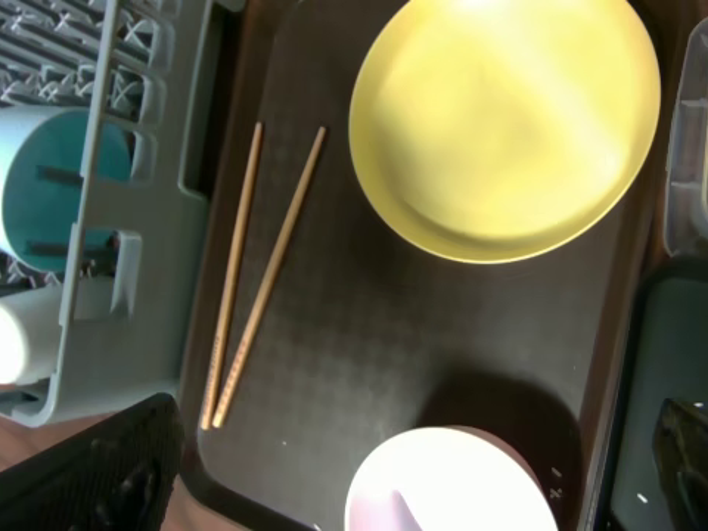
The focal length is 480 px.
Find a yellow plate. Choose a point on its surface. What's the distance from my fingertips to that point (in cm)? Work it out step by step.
Where the fingertips would meet: pixel (410, 439), depth ≈ 9.5 cm
Yellow plate: pixel (506, 101), depth ≈ 30.0 cm
Ahead = object depth - fingertip depth = 30.0 - 9.5 = 20.5 cm
Right of the fingertips ≈ 6.0 cm
Down from the fingertips ≈ -13.7 cm
Total distance = √(ahead² + right² + down²) = √(20.5² + 6.0² + (-13.7)²) = 25.4 cm
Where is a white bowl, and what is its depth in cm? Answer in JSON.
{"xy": [443, 480], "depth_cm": 29.8}
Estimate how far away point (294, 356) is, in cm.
34.8
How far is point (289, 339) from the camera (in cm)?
35.0
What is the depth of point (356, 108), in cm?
32.1
